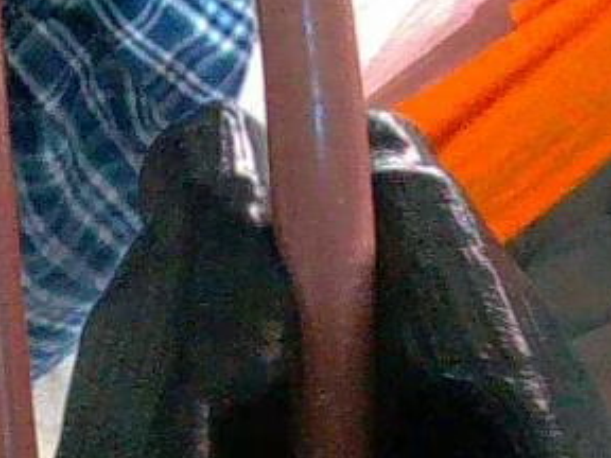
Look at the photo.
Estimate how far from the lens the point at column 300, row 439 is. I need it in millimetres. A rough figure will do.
about 66 millimeters
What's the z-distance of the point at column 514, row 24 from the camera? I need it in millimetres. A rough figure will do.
about 855 millimeters
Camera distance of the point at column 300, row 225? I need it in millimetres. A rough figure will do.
about 68 millimeters
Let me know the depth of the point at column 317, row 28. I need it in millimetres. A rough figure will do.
about 69 millimeters
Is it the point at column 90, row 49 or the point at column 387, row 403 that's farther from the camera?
the point at column 90, row 49
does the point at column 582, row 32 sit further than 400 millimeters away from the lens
yes
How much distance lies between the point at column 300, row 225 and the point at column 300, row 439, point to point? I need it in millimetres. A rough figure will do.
about 16 millimeters
